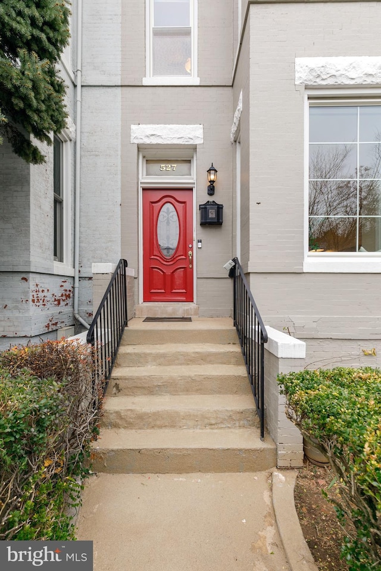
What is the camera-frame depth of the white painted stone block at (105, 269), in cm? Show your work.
Edges: (91, 268), (115, 268)
Actual size across the view: about 30.4 cm
Size in the image = 115 - 91 = 24 px
Focal length: about 320 px
Depth = focal length * actual size / size in the image = 320 * 30.4 / 24 = 405.3 cm
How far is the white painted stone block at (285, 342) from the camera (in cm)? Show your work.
Edges: (265, 326), (304, 358)
Actual size across the view: about 44.1 cm
Size in the image = sqrt((304 - 265)^2 + (358 - 326)^2) = 50 px
Depth = focal length * actual size / size in the image = 320 * 44.1 / 50 = 282.2 cm
